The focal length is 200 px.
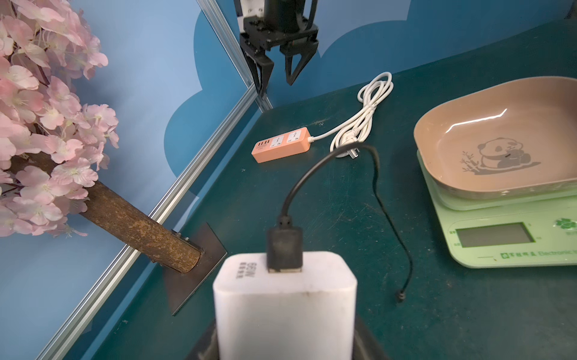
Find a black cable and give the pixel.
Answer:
(377, 174)

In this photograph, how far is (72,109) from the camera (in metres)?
0.254

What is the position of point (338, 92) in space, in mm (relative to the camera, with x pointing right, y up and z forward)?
(145, 262, 547)

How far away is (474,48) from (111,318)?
920 millimetres

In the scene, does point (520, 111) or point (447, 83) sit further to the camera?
point (447, 83)

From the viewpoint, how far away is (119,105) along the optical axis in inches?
17.10

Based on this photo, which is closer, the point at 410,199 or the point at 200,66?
the point at 410,199

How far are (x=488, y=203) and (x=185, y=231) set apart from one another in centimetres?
55.0

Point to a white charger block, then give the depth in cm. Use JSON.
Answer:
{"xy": [286, 304], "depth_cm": 6.4}

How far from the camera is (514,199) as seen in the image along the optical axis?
189mm

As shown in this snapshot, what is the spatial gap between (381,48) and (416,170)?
0.341 m

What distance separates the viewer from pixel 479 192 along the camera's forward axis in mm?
188

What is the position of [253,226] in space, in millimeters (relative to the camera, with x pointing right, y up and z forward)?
(-62, -58, 397)

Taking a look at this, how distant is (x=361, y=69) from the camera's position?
0.527m

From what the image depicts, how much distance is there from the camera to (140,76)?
461 mm

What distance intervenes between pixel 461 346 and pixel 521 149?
7.94 inches

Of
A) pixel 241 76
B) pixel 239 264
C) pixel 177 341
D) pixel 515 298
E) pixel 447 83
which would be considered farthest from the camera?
pixel 241 76

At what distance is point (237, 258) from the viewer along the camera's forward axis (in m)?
0.082

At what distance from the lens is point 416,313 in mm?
208
